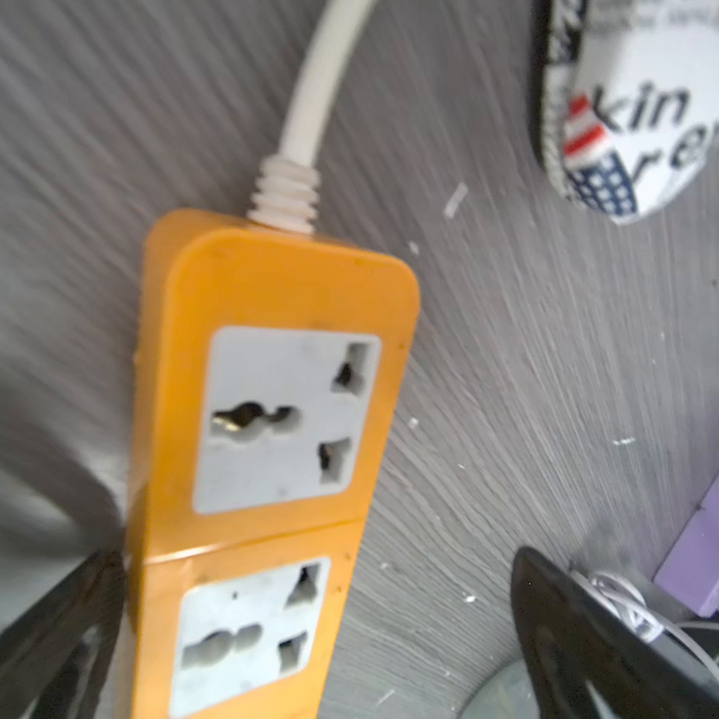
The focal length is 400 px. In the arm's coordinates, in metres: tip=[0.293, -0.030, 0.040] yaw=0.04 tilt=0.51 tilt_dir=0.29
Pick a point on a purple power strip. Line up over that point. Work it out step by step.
Purple power strip: pixel (706, 562)
Where the gripper would land: (307, 573)
Error right in the picture ≈ 0.335 m
Error up in the picture ≈ -0.167 m (as if seen from straight overhead; perspective puts the point's pixel above the landing spot)
Picture right, in the arm's axes = (cos(yaw), sin(yaw)) = (cos(0.04), sin(0.04)) = (0.999, 0.040)
Picture up, in the arm's axes = (-sin(yaw), cos(yaw)) = (-0.040, 0.999)
Move = error right · picture right + error up · picture up = 0.335 · (0.999, 0.040) + (-0.167) · (-0.040, 0.999) = (0.341, -0.153) m
Goal = tip + move = (0.293, -0.030) + (0.341, -0.153) = (0.634, -0.183) m
Distance to move = √(0.341² + (-0.153)²) = 0.374 m
Lined up to begin with (within 0.02 m)? 0.374 ≥ 0.02, so no
